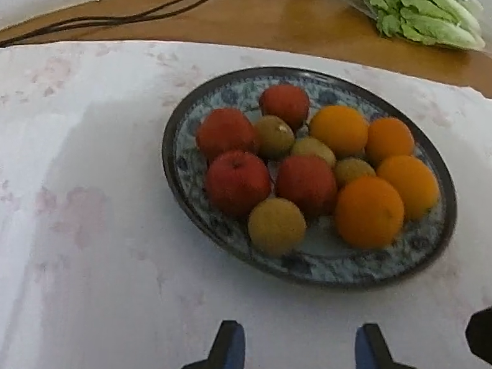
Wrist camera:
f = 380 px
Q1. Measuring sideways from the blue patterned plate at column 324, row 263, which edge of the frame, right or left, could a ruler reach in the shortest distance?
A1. right

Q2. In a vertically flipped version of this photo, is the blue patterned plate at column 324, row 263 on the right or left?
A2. right

